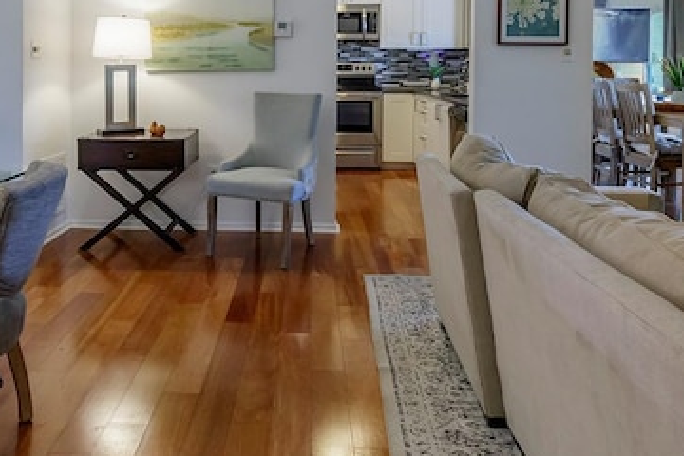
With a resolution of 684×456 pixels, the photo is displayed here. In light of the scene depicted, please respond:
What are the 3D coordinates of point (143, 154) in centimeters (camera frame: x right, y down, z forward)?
(-119, -44, 506)

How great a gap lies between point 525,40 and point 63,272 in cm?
329

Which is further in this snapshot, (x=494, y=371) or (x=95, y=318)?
(x=95, y=318)

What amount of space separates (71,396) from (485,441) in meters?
1.35

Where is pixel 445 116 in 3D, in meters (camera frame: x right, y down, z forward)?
(0.94, -1.03, 8.05)

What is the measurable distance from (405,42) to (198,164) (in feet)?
14.1

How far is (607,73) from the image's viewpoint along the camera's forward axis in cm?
856

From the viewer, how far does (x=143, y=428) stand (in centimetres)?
259

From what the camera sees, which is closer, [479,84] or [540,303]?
[540,303]

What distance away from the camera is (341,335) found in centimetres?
359

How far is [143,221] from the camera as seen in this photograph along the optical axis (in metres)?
5.26

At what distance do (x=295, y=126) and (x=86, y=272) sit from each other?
1659 millimetres

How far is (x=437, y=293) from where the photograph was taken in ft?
11.6

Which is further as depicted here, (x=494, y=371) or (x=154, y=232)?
(x=154, y=232)

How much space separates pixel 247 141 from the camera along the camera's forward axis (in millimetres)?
5807

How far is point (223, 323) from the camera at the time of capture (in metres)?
3.73

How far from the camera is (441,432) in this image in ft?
8.57

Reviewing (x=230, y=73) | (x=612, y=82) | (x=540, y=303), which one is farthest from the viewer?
(x=612, y=82)

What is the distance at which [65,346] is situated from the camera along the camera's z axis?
3335 mm

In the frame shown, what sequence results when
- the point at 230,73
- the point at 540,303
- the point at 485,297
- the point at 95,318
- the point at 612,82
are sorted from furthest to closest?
1. the point at 612,82
2. the point at 230,73
3. the point at 95,318
4. the point at 485,297
5. the point at 540,303

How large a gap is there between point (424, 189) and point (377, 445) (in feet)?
3.72

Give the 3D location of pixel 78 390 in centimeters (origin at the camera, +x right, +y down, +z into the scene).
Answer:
(-90, 56, 288)

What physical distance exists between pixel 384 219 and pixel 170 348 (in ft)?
10.7
